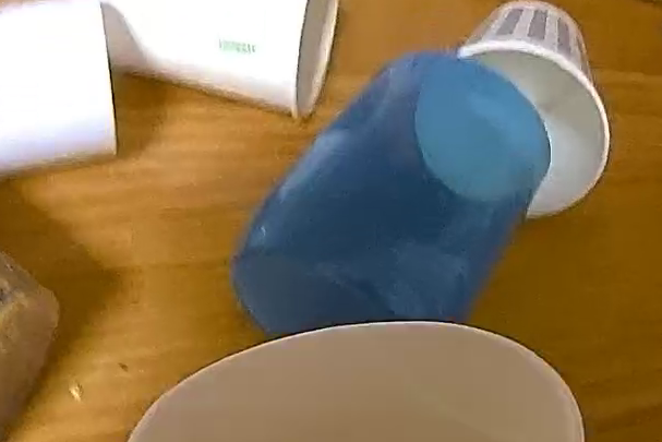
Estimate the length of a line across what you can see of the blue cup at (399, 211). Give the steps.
Physical size ≈ 6.5 cm
Endpoints: (302, 156), (493, 266)
Apparent size = sqrt((493 - 302)^2 + (266 - 156)^2) = 220 px
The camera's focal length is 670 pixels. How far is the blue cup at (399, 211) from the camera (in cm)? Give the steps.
Depth = focal length * physical size / apparent size = 670 * 6.5 / 220 = 19.8 cm
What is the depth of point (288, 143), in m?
0.258
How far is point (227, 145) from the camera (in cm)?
25.1
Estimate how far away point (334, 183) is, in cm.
18.0
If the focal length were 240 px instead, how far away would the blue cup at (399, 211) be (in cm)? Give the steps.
Depth = focal length * physical size / apparent size = 240 * 6.5 / 220 = 7.1 cm
